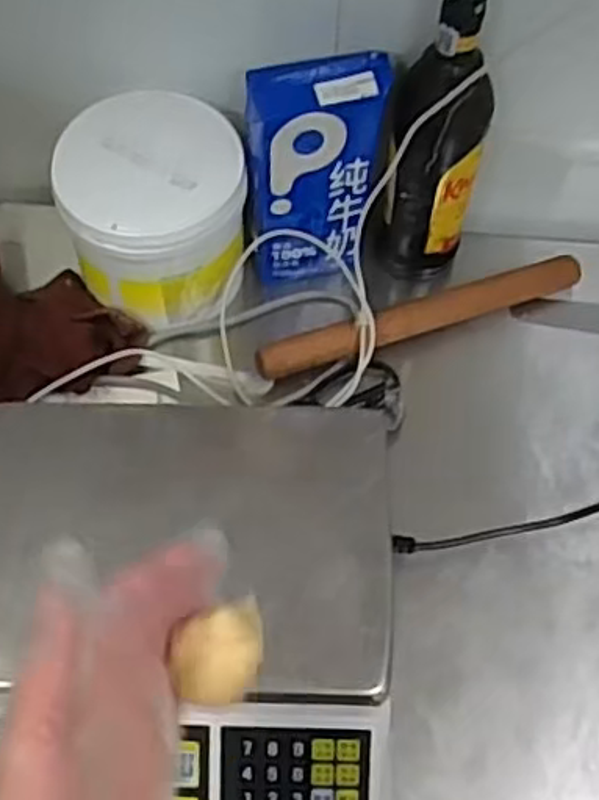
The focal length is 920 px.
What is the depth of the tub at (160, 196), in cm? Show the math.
Endpoints: (147, 90), (149, 327)
Real size: about 20.2 cm
Size in the image = sqrt((149 - 147)^2 + (327 - 90)^2) = 237 px
Distance from the camera = focal length * real size / size in the image = 920 * 20.2 / 237 = 78.4 cm
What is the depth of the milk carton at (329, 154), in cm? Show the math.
Endpoints: (319, 58), (326, 275)
Real size: about 18.3 cm
Size in the image = sqrt((326 - 319)^2 + (275 - 58)^2) = 217 px
Distance from the camera = focal length * real size / size in the image = 920 * 18.3 / 217 = 77.6 cm
